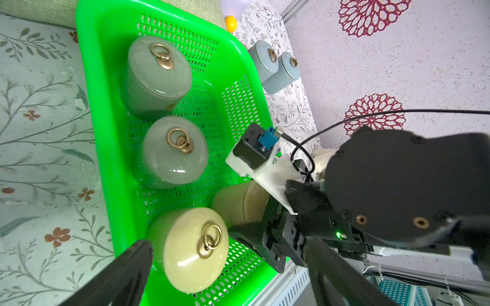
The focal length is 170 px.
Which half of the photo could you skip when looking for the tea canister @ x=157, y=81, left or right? right
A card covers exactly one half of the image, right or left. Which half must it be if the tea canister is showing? right
